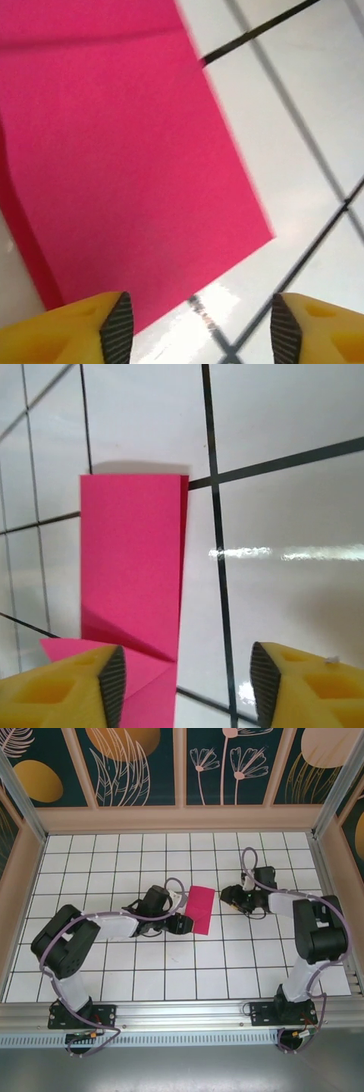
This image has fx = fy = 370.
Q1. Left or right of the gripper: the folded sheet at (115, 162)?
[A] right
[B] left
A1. B

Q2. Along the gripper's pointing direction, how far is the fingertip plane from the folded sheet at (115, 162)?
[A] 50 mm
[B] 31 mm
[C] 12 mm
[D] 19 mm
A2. A

